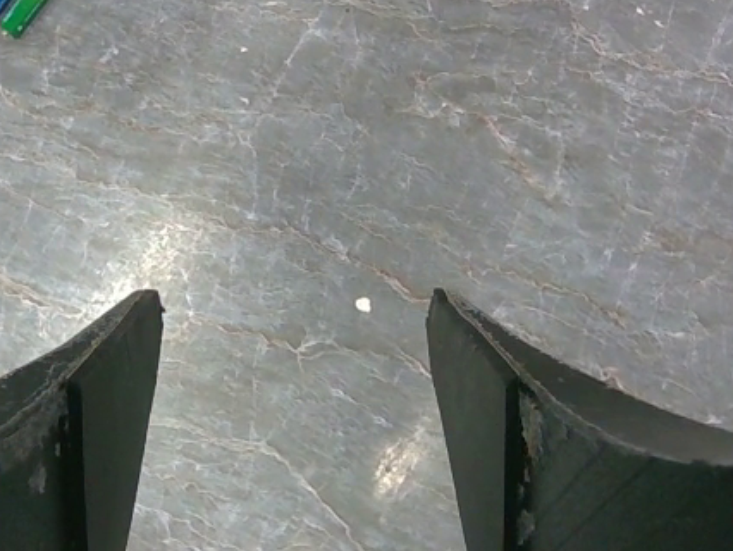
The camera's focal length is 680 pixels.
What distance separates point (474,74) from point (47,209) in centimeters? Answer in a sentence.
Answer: Point (47,209) lies at a distance from point (474,74) of about 21.4 centimeters.
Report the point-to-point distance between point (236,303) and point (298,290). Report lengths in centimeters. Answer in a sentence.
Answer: A string stretched from point (236,303) to point (298,290) would measure 2.9 centimeters.
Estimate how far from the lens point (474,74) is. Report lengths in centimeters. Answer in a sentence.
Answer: The camera is separated from point (474,74) by 32.0 centimeters.
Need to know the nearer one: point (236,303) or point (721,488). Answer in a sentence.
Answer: Checking point (236,303) against point (721,488), the one with less depth is point (721,488).
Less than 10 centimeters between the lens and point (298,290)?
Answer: no
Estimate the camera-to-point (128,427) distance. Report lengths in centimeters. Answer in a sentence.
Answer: From the lens, point (128,427) is about 12.2 centimeters away.
